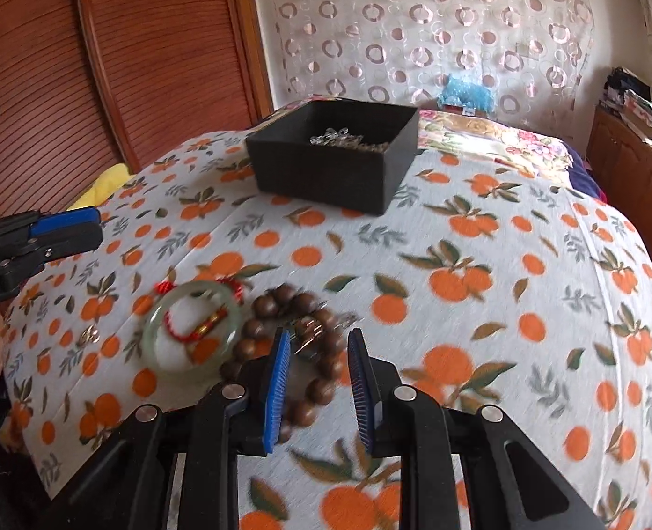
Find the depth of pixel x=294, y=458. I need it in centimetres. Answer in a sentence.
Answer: The camera is separated from pixel x=294, y=458 by 11.3 centimetres.
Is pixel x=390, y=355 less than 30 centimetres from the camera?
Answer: Yes.
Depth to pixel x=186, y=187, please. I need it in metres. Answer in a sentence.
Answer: The range from the camera to pixel x=186, y=187 is 0.304 metres.
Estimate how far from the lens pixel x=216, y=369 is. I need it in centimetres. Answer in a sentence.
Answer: The depth of pixel x=216, y=369 is 14.7 centimetres.
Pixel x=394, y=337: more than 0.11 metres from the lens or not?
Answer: Yes.
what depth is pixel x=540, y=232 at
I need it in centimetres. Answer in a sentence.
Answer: From the viewpoint of this photo, pixel x=540, y=232 is 19.5 centimetres away.
